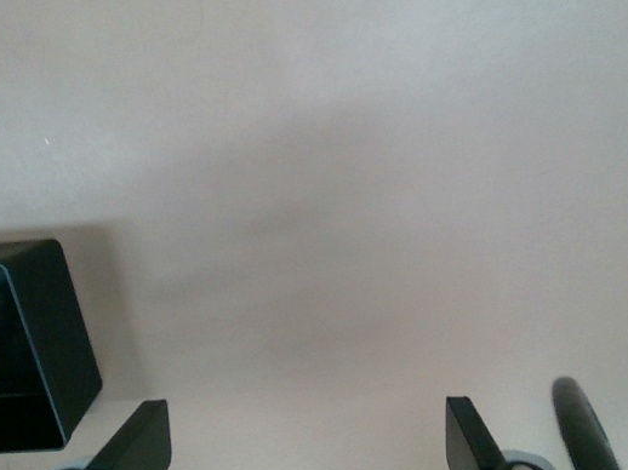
Prompt: How far does the camera sit from pixel (296, 345)?
(a) 24.0 inches (b) 82.4 inches (c) 54.6 inches (d) 36.2 inches
Response: a

Prompt: Quick check: how far is the box @ (33, 330) from pixel (296, 345)?
(a) 4.2 inches (b) 2.5 inches (c) 11.7 inches (d) 7.0 inches
Response: c

Prompt: The box @ (33, 330) — depth?
(a) 6.3 inches (b) 3.5 inches (c) 11.3 inches (d) 20.2 inches
Response: d

Prompt: What's the camera's distance to pixel (281, 218)?
(a) 46.5 inches (b) 21.9 inches
Response: b

Prompt: In the actual world, pixel (160, 154) is how far from pixel (354, 304)?
(a) 11.4 inches (b) 5.3 inches (c) 24.7 inches
Response: a

